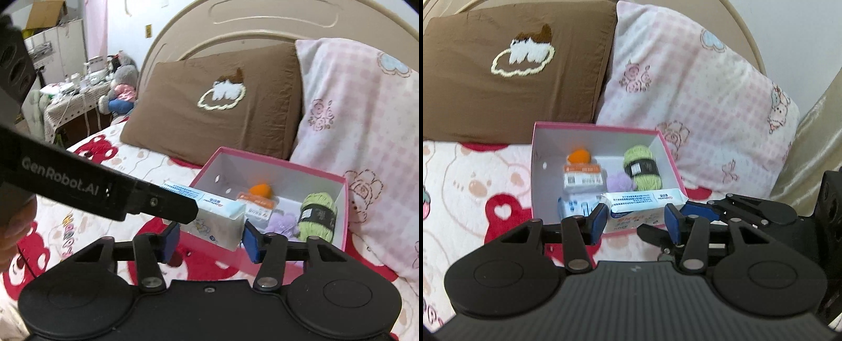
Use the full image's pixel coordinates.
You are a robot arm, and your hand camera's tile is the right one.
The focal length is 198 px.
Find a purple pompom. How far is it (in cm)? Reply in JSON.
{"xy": [619, 183], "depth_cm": 39.0}
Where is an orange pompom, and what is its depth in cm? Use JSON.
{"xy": [580, 157], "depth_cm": 42.3}
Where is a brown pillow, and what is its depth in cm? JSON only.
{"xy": [502, 79], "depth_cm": 32.1}
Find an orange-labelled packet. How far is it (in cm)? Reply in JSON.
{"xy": [582, 179], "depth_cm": 39.2}
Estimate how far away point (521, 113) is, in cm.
36.0
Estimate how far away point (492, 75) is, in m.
0.31
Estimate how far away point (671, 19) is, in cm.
33.3
